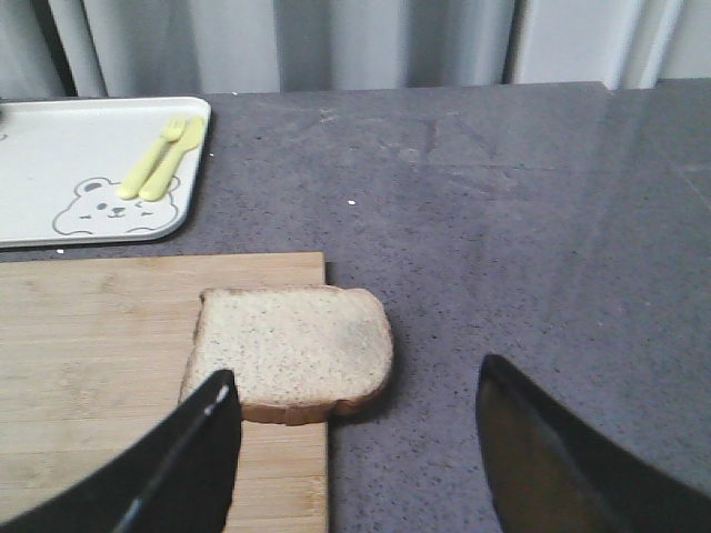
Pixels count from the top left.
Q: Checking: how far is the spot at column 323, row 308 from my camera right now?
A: ~39.8 cm
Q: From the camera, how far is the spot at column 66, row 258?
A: ~48.6 cm
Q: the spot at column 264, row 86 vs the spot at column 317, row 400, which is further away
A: The spot at column 264, row 86
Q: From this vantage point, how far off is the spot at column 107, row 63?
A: ~70.2 cm
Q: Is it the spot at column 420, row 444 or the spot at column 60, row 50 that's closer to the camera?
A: The spot at column 420, row 444
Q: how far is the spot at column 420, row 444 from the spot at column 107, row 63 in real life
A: ~61.7 cm
